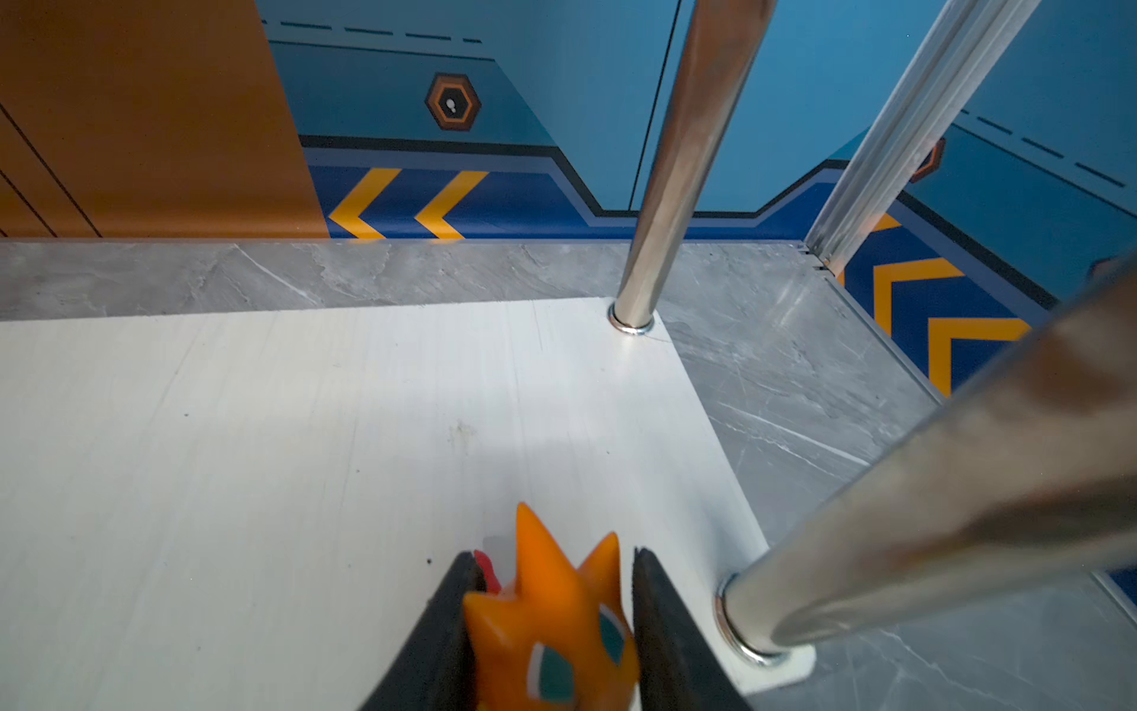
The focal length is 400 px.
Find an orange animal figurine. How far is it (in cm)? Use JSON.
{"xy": [551, 633], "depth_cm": 7.1}
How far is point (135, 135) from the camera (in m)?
0.33
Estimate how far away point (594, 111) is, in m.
0.38
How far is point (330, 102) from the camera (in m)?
0.34
